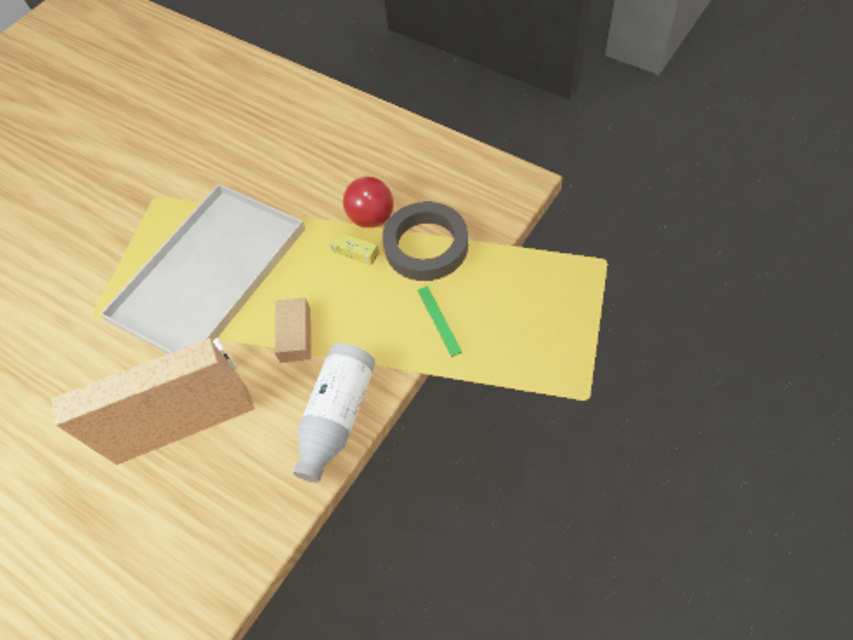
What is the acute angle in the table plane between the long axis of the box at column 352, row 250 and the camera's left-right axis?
25 deg
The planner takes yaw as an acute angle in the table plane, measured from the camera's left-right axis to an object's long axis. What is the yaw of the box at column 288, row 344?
85 deg
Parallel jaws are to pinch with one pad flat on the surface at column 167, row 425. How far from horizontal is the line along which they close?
0 deg
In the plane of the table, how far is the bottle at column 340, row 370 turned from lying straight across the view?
73 deg
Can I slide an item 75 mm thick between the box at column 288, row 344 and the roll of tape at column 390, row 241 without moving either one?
Yes
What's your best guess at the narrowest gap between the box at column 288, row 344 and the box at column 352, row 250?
88 mm
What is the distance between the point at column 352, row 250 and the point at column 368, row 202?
65 mm
